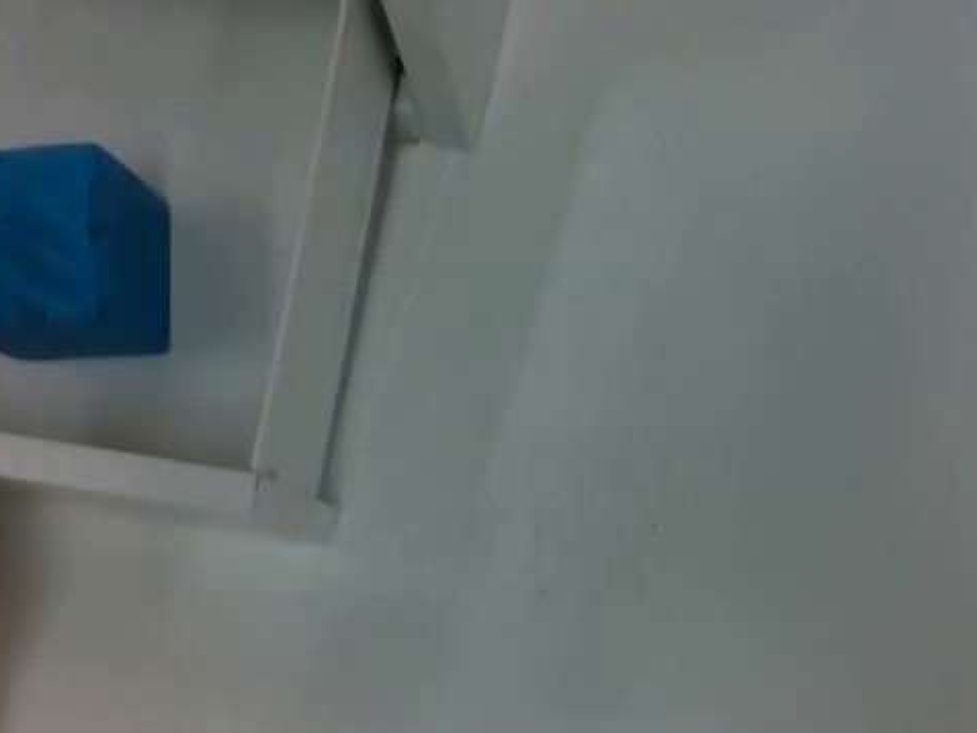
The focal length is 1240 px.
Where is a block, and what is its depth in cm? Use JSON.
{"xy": [46, 252], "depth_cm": 35.4}
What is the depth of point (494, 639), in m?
0.38
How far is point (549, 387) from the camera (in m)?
0.40
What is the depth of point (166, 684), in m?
0.38
